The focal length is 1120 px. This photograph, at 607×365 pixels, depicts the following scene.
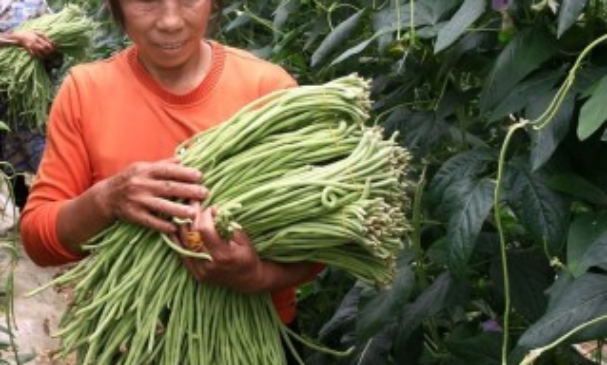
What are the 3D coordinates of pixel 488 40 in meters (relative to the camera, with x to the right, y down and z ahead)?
(0.27, -0.21, 1.65)

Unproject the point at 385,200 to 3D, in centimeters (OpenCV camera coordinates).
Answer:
(10, 2, 144)

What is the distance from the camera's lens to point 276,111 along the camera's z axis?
1.42 metres

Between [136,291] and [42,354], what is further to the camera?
[42,354]

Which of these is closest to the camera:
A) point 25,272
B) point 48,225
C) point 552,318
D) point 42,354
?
point 552,318

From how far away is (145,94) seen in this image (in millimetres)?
1584

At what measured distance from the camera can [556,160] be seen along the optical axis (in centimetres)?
138

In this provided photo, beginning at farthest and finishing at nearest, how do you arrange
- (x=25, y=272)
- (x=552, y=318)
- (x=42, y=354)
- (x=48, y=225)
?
(x=25, y=272)
(x=42, y=354)
(x=48, y=225)
(x=552, y=318)

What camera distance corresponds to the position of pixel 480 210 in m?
1.41

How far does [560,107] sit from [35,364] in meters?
2.47

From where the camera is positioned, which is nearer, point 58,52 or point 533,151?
point 533,151

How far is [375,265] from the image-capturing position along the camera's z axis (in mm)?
1430

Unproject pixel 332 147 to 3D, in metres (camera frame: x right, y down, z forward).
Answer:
(0.04, -0.04, 1.41)

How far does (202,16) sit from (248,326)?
428mm

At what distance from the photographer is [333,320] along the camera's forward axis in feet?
6.64

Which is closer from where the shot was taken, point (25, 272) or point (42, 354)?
point (42, 354)

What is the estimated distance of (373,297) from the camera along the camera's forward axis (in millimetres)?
1832

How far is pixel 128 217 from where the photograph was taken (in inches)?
54.2

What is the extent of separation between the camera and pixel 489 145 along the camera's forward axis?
67.2 inches

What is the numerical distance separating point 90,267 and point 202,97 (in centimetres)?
31

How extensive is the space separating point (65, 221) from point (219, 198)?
0.24 metres

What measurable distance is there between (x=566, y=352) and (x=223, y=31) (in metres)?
1.83

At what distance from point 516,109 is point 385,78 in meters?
0.59
